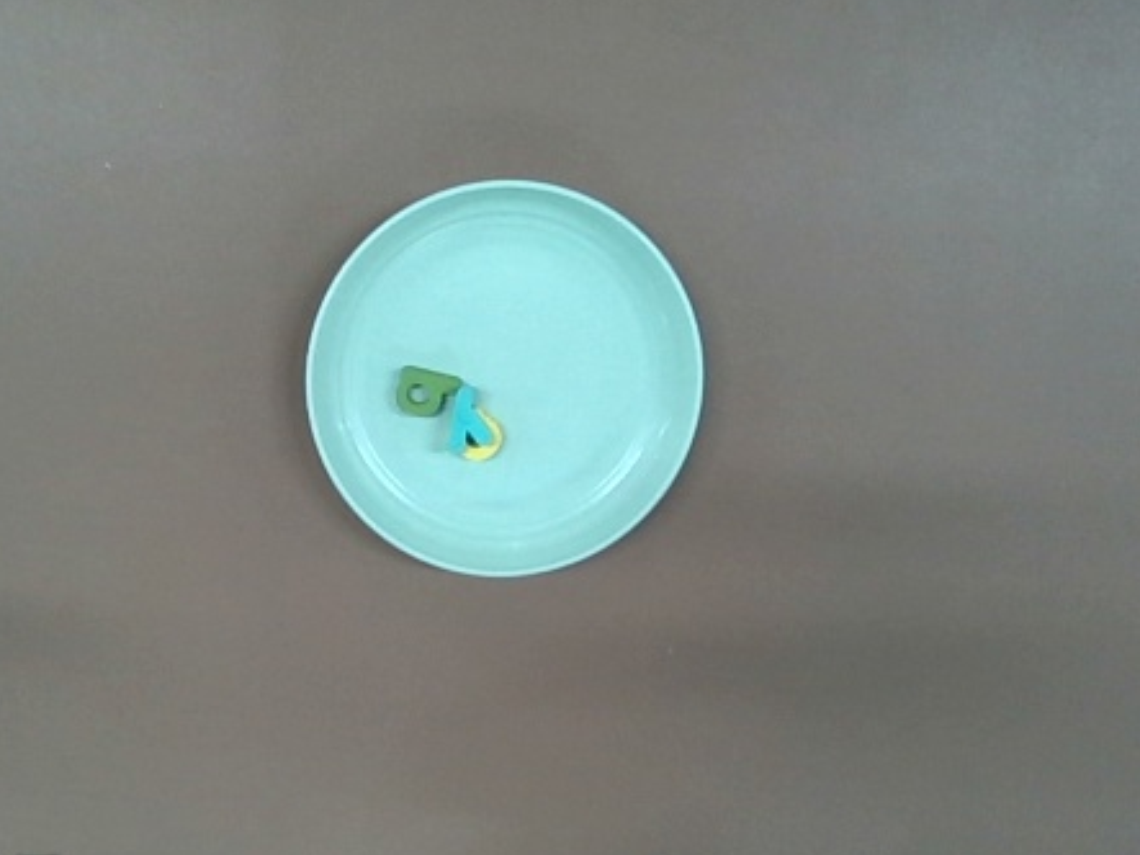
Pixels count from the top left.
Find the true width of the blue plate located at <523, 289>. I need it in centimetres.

19.8

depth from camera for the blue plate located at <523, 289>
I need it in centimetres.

50.6

